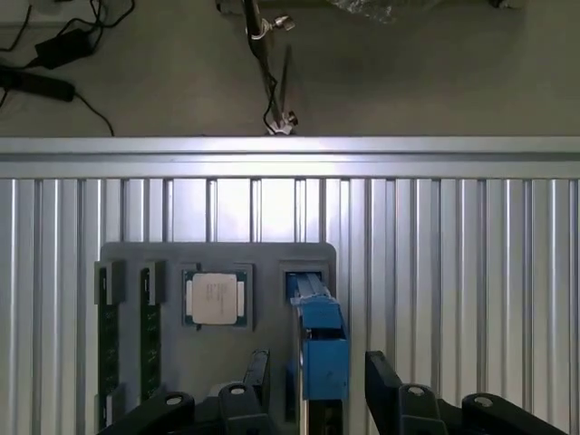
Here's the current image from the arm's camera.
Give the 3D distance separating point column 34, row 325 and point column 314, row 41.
113.9cm
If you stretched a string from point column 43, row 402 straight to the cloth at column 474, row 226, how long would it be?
I don't see the cloth anywhere in the frame.
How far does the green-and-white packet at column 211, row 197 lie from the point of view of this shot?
The camera can't see the green-and-white packet from here.
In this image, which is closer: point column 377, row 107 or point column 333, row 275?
point column 333, row 275
